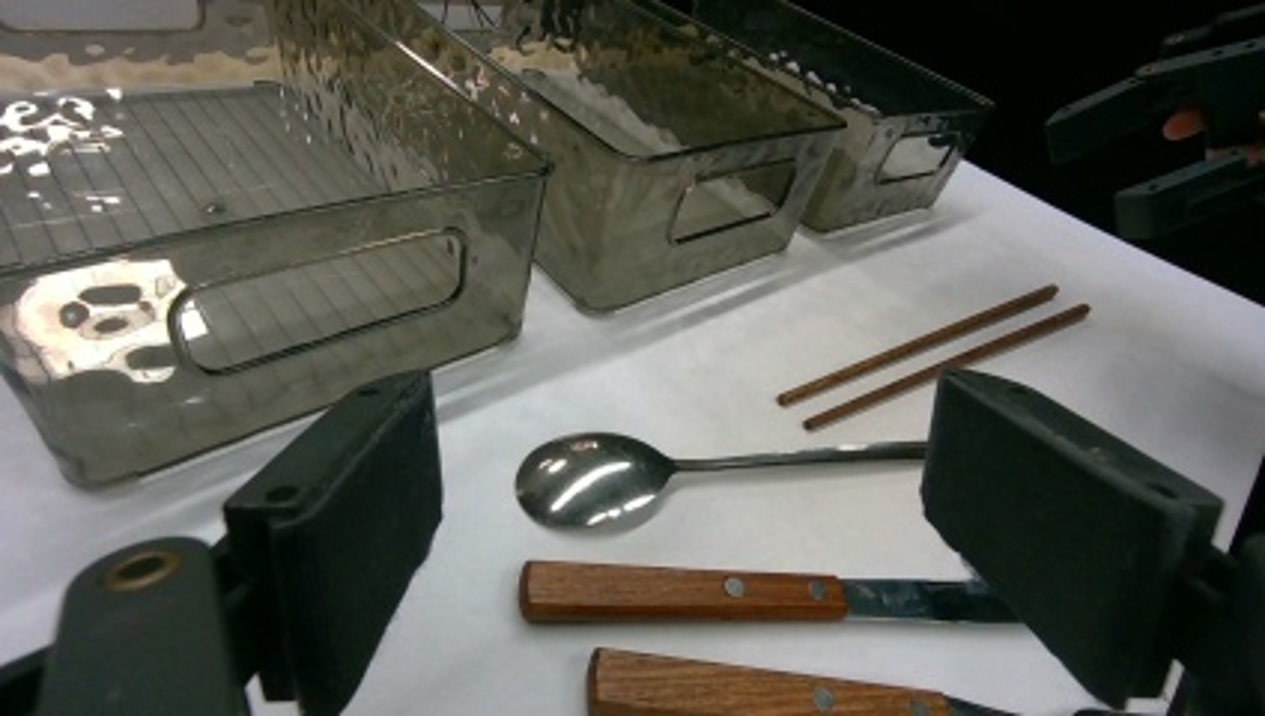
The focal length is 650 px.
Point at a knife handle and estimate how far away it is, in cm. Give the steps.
Location: (568, 589)
Edge pixels: (520, 590), (842, 590)
Size in the image = 842 − 520 = 322 px
Physical size ≈ 9.7 cm
Distance = focal length × physical size ÷ size in the image = 650 × 9.7 ÷ 322 = 19.6 cm
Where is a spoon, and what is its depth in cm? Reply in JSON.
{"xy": [595, 475], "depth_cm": 22.0}
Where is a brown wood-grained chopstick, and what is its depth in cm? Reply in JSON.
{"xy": [1042, 293], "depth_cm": 40.2}
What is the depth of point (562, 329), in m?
0.274
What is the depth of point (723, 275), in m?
0.336
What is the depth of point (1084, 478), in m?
0.073
